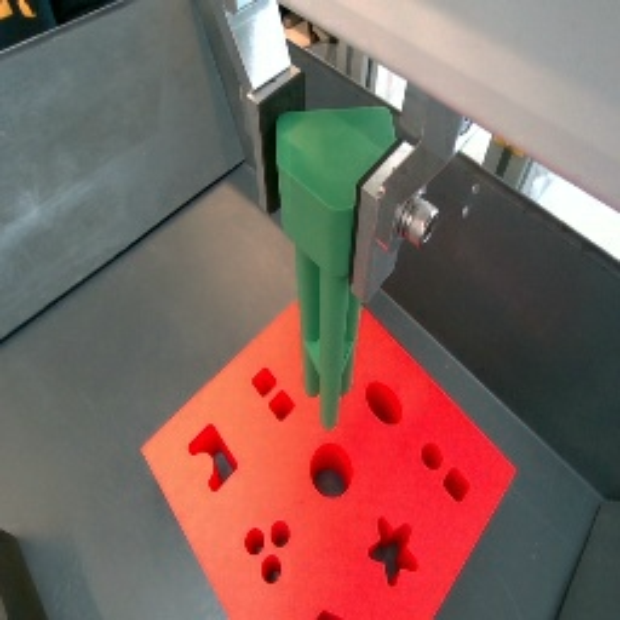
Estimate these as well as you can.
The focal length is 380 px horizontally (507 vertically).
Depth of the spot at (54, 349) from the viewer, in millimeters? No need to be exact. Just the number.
425

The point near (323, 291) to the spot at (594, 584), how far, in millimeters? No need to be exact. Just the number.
313

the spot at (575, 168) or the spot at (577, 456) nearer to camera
spot at (575, 168)

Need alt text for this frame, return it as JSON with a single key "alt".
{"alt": "Robot gripper holding a green pronged part above a red board with shaped holes"}

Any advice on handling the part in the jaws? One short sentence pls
Keep a firm grip on its thick upper body and lower it slowly so the slim prongs don't catch or bend.

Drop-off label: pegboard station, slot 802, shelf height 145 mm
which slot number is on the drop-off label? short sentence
The label says slot 802.

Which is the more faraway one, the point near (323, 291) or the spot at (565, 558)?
spot at (565, 558)

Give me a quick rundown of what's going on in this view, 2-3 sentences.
A metal two-jaw gripper is holding a green part with slim prongs pointing down. Below it, a flat red board with cutouts of various shapes, including circles, squares and a star, lies on a dark grey surface. Grey panels surround the work area, with a bright background visible through a gap at the top.

